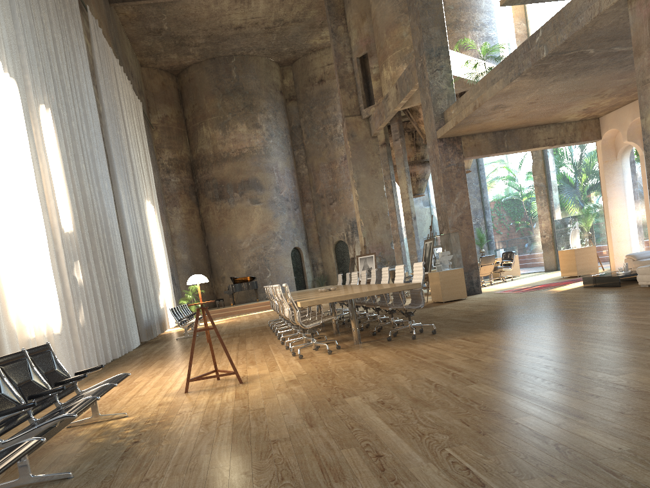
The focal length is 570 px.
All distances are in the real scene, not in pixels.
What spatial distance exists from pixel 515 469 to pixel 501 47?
12733 mm

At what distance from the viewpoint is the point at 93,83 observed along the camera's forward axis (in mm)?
14954

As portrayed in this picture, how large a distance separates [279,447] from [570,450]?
5.71ft

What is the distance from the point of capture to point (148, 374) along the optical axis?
8268 millimetres

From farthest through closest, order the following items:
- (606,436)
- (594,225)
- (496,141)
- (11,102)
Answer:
1. (594,225)
2. (496,141)
3. (11,102)
4. (606,436)

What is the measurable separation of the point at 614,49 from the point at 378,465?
8.89 metres

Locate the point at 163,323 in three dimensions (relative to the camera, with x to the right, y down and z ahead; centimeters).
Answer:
(-515, 253, 1790)

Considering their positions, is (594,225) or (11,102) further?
(594,225)

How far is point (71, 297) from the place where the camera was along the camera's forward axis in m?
8.70

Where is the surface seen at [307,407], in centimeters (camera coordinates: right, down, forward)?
(-15, 134, 452)

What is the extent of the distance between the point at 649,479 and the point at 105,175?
43.0 ft

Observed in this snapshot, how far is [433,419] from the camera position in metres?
3.61

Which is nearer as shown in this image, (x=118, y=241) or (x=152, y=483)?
(x=152, y=483)

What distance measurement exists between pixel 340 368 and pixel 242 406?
1.52m

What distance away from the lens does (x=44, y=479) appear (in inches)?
138

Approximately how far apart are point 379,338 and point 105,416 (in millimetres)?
4159

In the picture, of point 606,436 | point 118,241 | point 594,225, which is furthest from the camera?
point 594,225

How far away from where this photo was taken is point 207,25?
2387 centimetres

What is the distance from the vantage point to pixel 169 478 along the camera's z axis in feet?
10.5

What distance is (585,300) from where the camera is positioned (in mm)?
9055

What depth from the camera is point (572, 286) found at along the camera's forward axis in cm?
1203

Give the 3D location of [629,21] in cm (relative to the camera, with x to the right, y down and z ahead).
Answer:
(421, -304, 832)

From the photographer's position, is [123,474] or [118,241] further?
[118,241]
